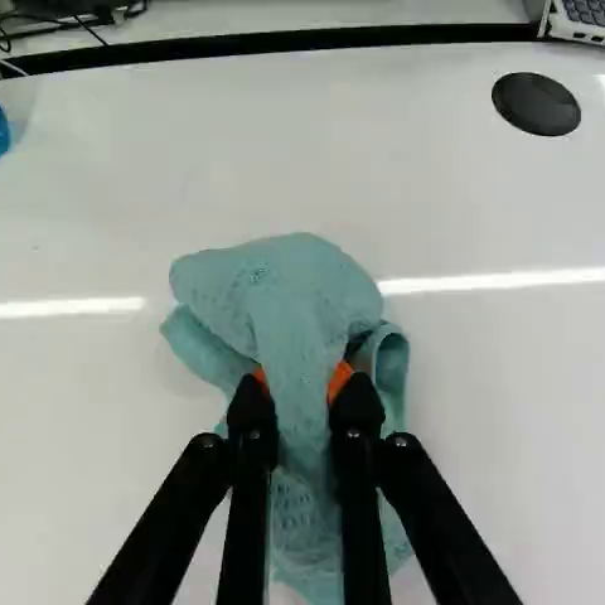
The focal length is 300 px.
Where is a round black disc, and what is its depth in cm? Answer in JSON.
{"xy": [535, 103], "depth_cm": 29.4}
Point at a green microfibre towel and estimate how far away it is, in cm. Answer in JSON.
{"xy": [282, 303], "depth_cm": 12.3}
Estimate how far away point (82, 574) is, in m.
0.17
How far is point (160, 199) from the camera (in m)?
0.26
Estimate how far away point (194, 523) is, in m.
0.11
